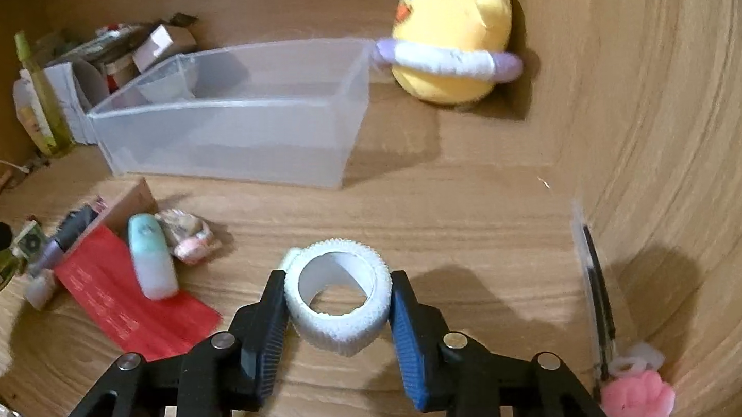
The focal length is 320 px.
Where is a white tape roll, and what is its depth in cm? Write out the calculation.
Position in the image: (319, 265)
Opposite edges: (289, 310), (391, 285)
Apparent size = √((391 - 289)² + (310 - 285)²) = 105 px
True size ≈ 3.5 cm
Distance from the camera = focal length × true size / apparent size = 320 × 3.5 / 105 = 10.7 cm
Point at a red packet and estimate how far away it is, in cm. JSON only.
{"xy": [99, 273], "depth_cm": 15.9}
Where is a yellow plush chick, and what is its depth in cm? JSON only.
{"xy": [454, 3], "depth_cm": 22.7}
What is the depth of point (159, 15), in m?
0.38
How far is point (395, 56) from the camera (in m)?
0.26
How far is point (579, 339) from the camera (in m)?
0.12
